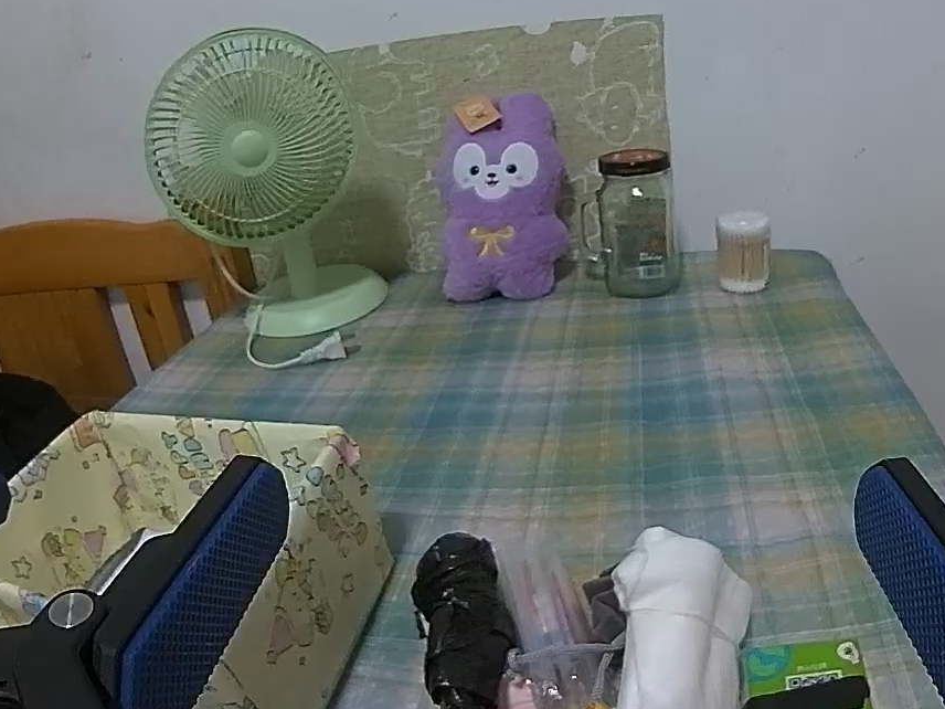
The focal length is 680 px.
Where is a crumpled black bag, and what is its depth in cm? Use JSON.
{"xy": [463, 625], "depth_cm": 26.0}
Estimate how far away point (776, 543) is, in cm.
34.9
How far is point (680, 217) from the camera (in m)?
0.79
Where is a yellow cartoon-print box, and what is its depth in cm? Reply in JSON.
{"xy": [322, 588], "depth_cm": 27.3}
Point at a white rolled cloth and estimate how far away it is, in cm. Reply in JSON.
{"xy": [683, 647], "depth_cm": 21.7}
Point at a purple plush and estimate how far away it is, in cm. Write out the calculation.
Position in the image: (501, 200)
Edges: (496, 98), (506, 297)
Apparent span = sqrt((506 - 496)**2 + (297 - 98)**2) = 199 px
True span ~ 22.3 cm
Distance from the camera = focal length * true span / apparent span = 680 * 22.3 / 199 = 76.2 cm
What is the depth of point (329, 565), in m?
0.28
